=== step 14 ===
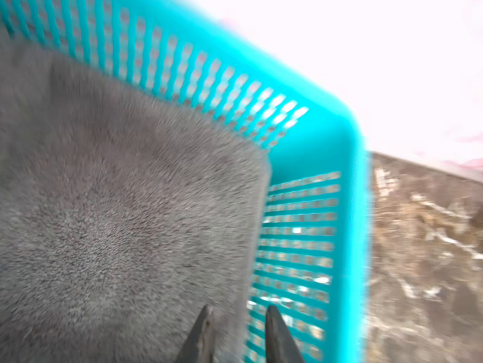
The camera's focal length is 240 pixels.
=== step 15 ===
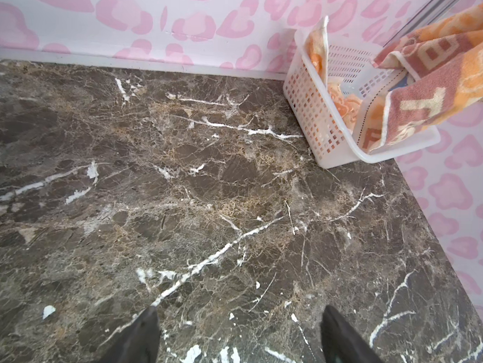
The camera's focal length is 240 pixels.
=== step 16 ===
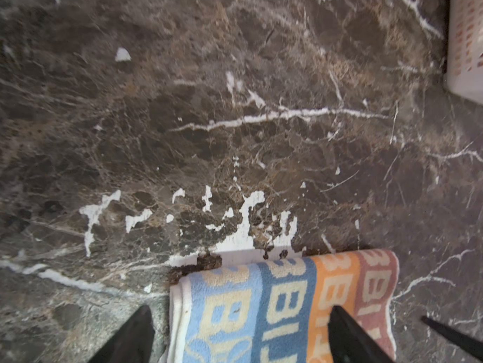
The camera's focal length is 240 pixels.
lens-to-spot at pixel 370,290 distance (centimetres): 26.5
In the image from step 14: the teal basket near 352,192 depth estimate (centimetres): 16.6
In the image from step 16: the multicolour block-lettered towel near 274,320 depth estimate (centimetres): 21.1
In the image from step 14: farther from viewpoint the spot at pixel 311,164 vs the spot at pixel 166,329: spot at pixel 311,164
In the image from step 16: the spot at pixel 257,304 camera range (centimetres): 20.0
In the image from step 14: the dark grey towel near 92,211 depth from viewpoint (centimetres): 17.1
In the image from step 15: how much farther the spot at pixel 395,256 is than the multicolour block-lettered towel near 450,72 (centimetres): 24.7
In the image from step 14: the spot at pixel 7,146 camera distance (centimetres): 15.5
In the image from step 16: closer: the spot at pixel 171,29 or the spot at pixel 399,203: spot at pixel 171,29
